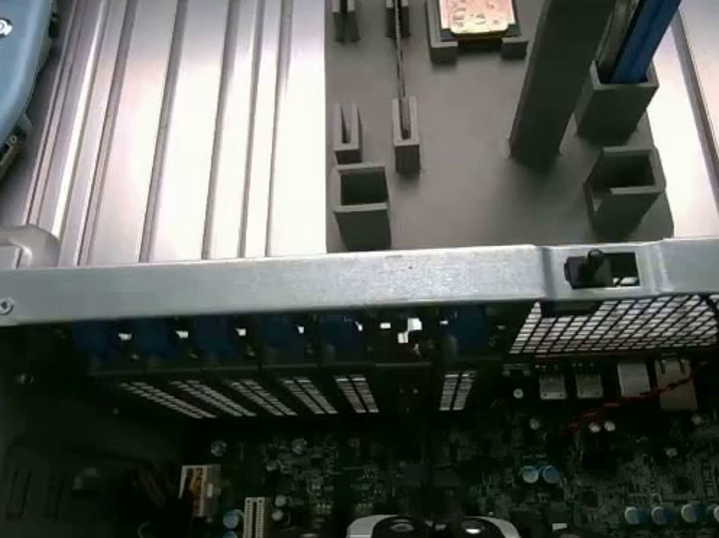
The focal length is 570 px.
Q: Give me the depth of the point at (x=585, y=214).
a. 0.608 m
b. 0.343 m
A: b.
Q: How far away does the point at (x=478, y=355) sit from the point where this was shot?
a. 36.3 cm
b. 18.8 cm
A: b.
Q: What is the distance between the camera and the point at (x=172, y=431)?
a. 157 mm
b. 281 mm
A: b.
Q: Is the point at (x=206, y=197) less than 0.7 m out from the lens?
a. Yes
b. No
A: a.
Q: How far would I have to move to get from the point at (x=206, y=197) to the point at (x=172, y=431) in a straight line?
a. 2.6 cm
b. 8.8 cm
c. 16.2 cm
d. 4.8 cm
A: c.
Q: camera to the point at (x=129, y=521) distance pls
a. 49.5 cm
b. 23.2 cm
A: b.
